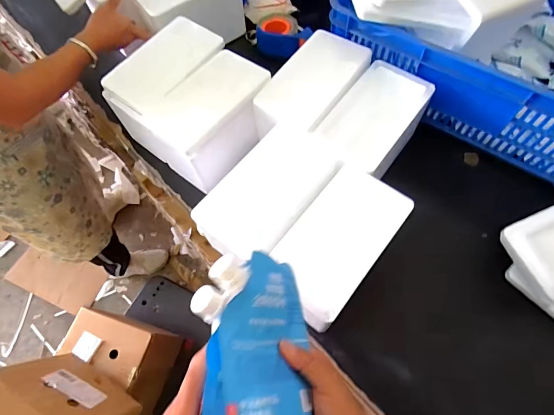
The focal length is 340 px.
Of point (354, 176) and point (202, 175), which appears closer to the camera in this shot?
point (354, 176)

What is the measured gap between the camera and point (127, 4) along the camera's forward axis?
2.602 feet

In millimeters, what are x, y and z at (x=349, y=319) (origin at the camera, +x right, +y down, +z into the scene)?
(130, 201, 617)

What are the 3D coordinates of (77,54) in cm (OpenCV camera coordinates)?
(-39.4, -30.2, 67.7)

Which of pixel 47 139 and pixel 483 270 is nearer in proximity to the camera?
pixel 483 270

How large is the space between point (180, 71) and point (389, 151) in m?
0.41

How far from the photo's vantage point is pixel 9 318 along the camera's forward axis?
1399 mm

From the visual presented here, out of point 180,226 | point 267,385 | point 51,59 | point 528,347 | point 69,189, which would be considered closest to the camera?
point 267,385

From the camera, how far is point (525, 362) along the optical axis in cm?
53.2

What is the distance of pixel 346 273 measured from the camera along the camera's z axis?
483 mm

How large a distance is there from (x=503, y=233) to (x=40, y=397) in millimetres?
894

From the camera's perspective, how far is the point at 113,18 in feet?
2.39

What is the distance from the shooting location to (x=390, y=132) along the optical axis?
578mm

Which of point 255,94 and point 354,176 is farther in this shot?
point 255,94

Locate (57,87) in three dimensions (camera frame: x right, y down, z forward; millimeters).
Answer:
(-427, -234, 669)

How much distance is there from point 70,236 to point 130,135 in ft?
1.48

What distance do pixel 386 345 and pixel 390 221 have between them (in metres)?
0.23

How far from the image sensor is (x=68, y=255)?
1.05 metres

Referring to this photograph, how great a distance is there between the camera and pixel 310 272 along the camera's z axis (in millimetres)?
491

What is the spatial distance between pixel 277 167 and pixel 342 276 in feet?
0.68

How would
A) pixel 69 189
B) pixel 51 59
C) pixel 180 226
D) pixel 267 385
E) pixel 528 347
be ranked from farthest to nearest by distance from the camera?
1. pixel 69 189
2. pixel 180 226
3. pixel 51 59
4. pixel 528 347
5. pixel 267 385

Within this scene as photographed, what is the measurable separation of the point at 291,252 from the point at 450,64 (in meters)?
0.43

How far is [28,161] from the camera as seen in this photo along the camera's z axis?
777mm
